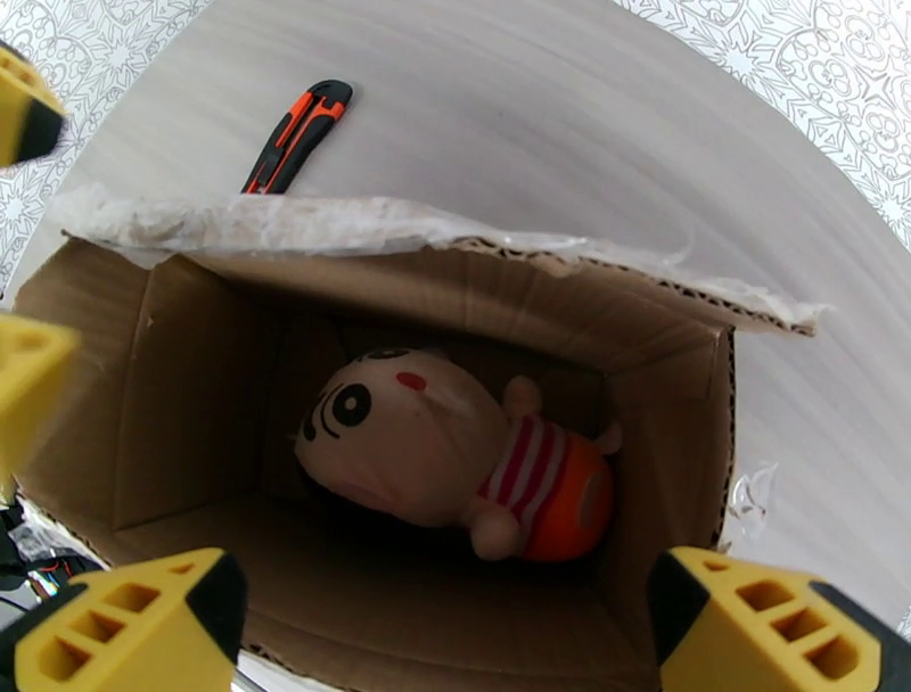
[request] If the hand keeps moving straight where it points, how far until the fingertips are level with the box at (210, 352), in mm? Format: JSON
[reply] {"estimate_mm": 144}
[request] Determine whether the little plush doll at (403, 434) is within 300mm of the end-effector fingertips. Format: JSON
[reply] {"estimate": true}
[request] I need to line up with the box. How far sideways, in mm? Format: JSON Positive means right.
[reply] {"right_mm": -127}
